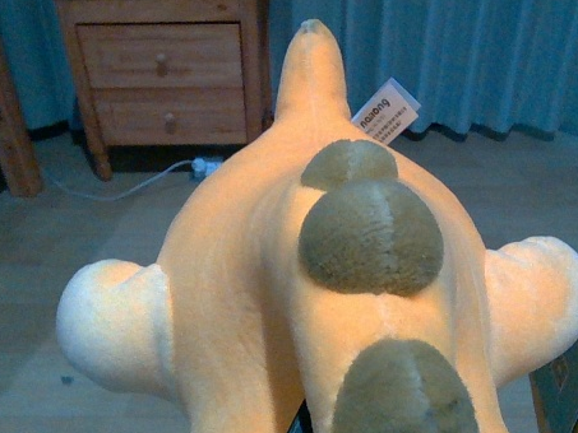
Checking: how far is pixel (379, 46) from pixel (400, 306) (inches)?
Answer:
63 inches
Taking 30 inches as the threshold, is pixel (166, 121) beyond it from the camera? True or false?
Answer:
true
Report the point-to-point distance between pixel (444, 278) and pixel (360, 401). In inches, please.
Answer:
1 inch
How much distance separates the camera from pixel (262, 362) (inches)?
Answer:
4 inches
